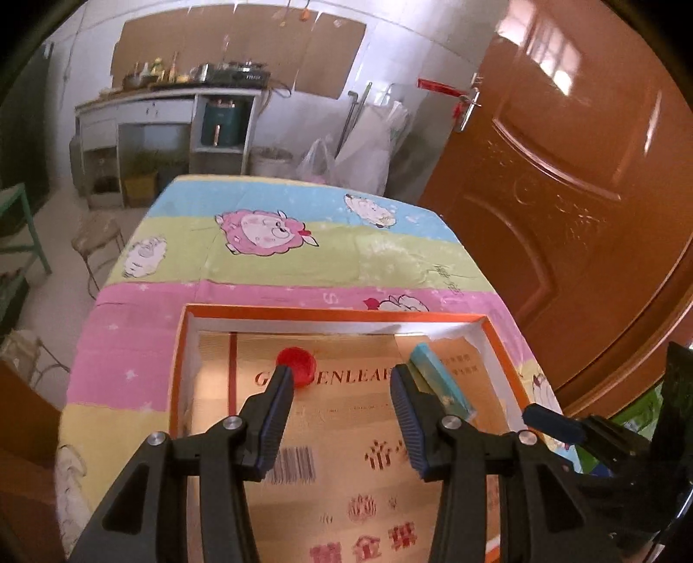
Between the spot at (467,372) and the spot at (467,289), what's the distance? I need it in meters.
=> 0.16 m
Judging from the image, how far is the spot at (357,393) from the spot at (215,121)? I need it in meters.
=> 1.58 m
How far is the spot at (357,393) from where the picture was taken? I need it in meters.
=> 0.20 m
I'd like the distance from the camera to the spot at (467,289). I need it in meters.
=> 0.37 m
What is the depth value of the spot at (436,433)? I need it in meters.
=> 0.07 m
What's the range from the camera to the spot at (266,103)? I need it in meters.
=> 1.32 m
